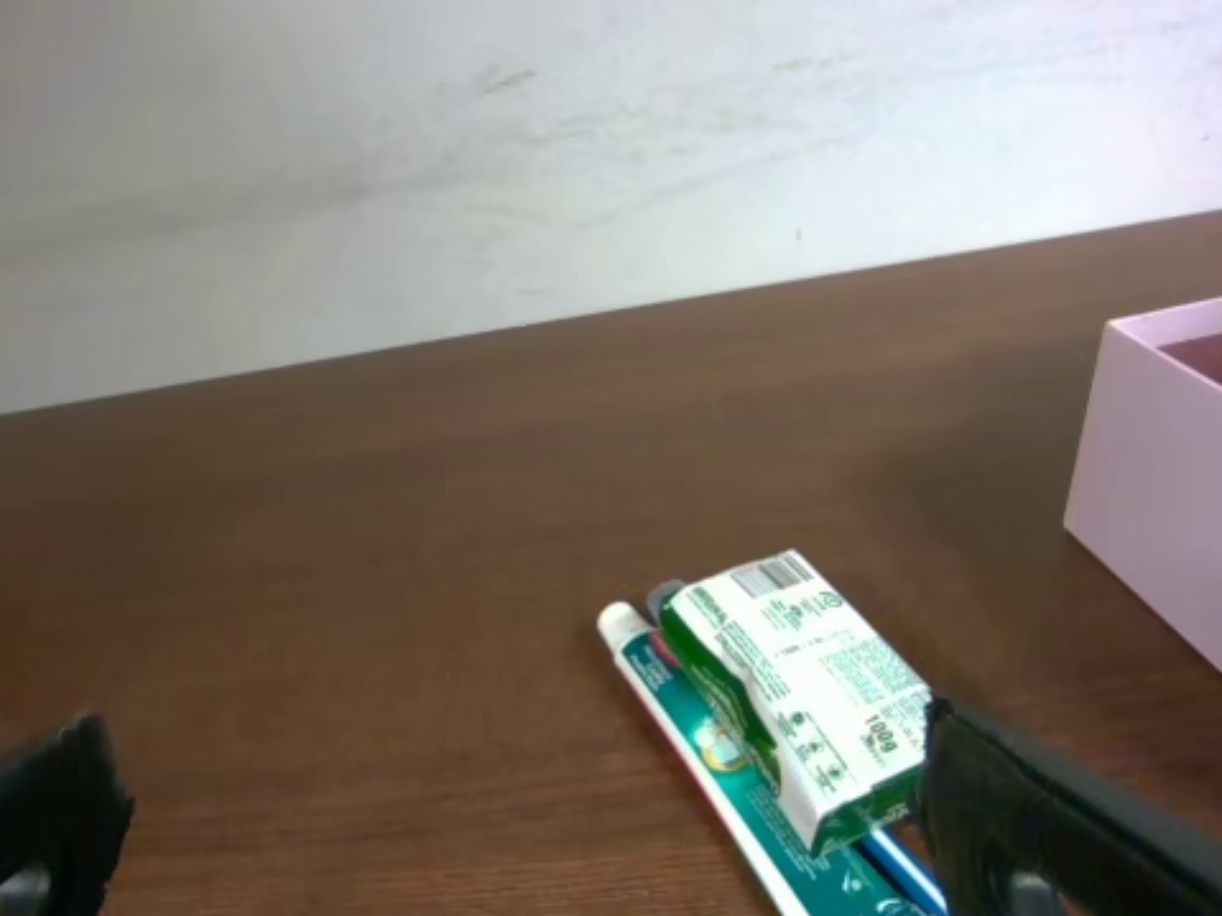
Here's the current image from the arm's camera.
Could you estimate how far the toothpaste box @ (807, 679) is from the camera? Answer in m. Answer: 0.245 m
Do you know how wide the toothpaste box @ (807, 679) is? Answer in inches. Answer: 2.1 in
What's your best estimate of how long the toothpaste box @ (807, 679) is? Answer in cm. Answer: 8.6 cm
